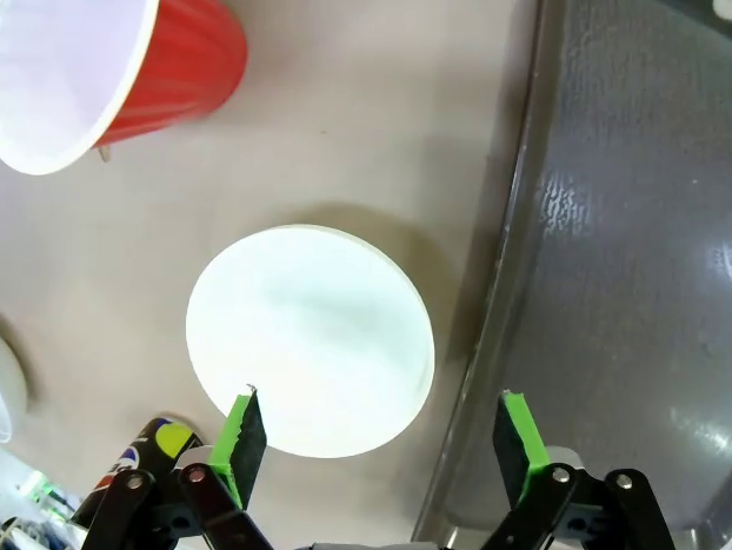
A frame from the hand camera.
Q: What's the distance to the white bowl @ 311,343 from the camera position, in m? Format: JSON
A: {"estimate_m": 0.176}
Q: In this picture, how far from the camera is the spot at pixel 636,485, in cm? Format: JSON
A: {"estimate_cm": 8.7}
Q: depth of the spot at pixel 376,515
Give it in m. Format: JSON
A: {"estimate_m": 0.269}
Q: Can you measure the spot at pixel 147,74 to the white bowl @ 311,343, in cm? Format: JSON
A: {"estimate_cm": 12.0}
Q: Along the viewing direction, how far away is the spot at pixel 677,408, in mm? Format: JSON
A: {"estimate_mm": 208}
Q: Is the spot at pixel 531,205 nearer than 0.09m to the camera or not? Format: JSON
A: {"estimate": false}
